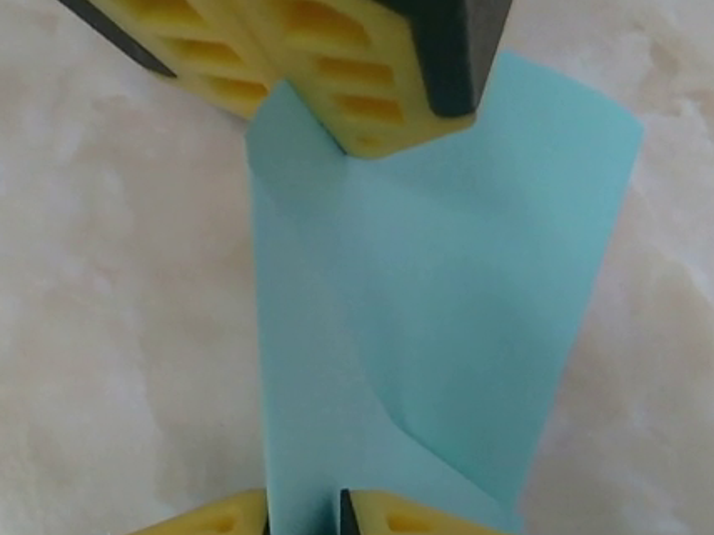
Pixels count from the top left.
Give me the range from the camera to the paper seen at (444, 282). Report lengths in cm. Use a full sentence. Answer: The range from the camera to the paper seen at (444, 282) is 13 centimeters.
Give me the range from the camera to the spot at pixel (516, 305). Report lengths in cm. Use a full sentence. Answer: The range from the camera to the spot at pixel (516, 305) is 14 centimeters.
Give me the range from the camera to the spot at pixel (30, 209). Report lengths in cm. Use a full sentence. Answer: The range from the camera to the spot at pixel (30, 209) is 12 centimeters.
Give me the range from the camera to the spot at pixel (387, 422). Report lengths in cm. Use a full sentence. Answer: The range from the camera to the spot at pixel (387, 422) is 12 centimeters.
